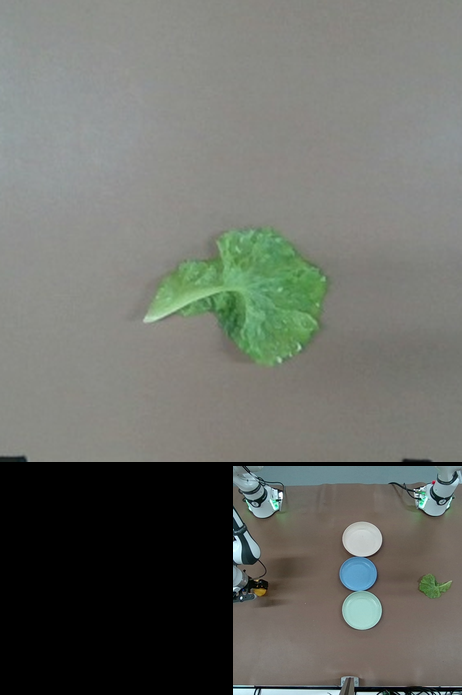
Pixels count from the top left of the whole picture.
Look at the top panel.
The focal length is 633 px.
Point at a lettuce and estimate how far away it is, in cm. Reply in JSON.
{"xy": [246, 293], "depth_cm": 59.3}
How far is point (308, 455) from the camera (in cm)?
64.2
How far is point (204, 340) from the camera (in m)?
0.620
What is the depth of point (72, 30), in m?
0.576
